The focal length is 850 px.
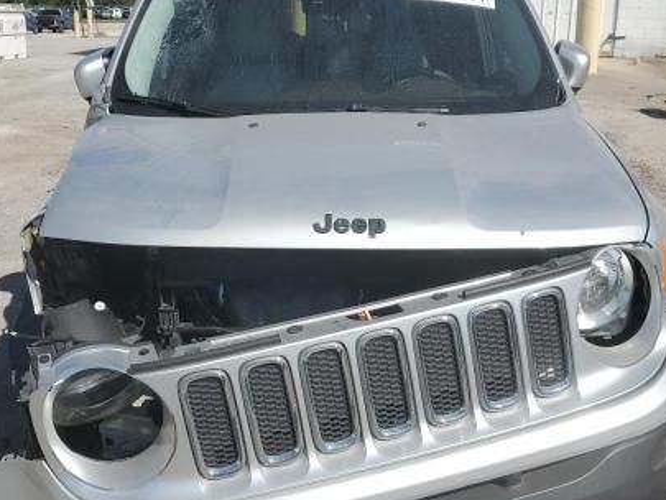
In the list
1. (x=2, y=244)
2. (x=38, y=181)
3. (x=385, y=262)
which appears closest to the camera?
(x=385, y=262)

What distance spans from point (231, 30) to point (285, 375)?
2062 millimetres

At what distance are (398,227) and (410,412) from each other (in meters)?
0.47

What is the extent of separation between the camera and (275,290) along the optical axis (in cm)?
244

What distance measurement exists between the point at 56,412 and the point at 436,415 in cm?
93

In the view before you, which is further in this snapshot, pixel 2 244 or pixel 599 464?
pixel 2 244

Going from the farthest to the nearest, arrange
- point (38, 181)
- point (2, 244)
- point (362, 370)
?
point (38, 181) → point (2, 244) → point (362, 370)

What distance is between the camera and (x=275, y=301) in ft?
7.98

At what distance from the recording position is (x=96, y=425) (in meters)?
2.13

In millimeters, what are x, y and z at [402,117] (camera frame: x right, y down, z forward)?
(247, -470, 3060)

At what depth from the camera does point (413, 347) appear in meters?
1.99

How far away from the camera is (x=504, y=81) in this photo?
342 cm

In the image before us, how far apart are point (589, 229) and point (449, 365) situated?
52 cm

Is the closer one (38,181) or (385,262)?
(385,262)

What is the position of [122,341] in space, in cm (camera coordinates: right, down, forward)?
(-55, 24, 223)

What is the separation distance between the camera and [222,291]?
96.3 inches

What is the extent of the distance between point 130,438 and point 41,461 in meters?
0.21

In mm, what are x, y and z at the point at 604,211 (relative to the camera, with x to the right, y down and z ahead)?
(718, -101, 2253)

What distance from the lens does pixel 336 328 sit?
6.50 feet

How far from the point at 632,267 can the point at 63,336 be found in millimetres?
1500

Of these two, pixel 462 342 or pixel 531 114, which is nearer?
pixel 462 342

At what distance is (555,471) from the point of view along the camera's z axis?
201cm

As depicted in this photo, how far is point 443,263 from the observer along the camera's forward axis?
234cm
